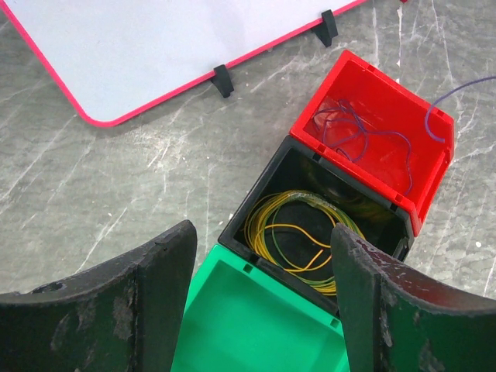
- Please estimate how far the green bin at pixel (260, 325) lies ahead of the gripper tips along its pointing axis. Report lengths in centimeters.
- Roughly 2.7 centimeters.
- lateral offset of the green bin at pixel (260, 325) from the gripper fingers (centimeters)?
- 1.1 centimeters to the left.
